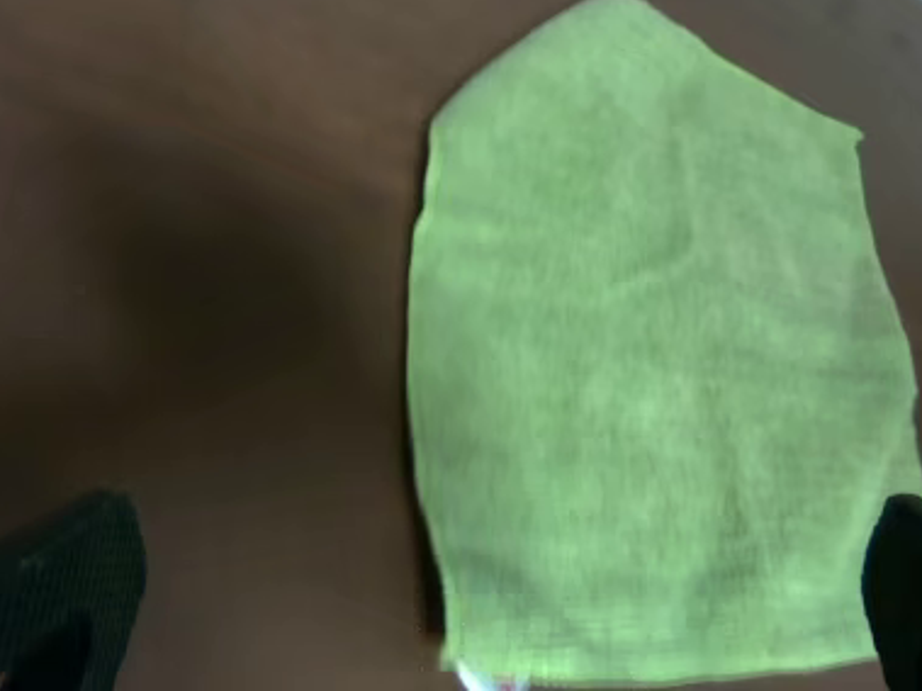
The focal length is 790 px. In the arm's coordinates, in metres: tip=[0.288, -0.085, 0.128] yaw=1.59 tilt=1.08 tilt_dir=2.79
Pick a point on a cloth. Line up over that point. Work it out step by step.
Cloth: at (662, 373)
Where the gripper would land: (167, 610)
Gap right in the picture ≈ 0.179 m
Gap up in the picture ≈ 0.101 m
Picture right, in the arm's axes = (cos(yaw), sin(yaw)) = (cos(1.59), sin(1.59)) = (-0.019, 1.000)
Picture up, in the arm's axes = (-sin(yaw), cos(yaw)) = (-1.000, -0.019)
Move = gap right × picture right + gap up × picture up = 0.179 × (-0.019, 1.000) + 0.101 × (-1.000, -0.019) = (-0.104, 0.177) m
Target = tip + move = (0.288, -0.085) + (-0.104, 0.177) = (0.184, 0.092) m
Length of the move = √((-0.104)² + 0.177²) = 0.205 m
Lined up before moving (within 0.02 m)? 0.205 ≥ 0.02, so no
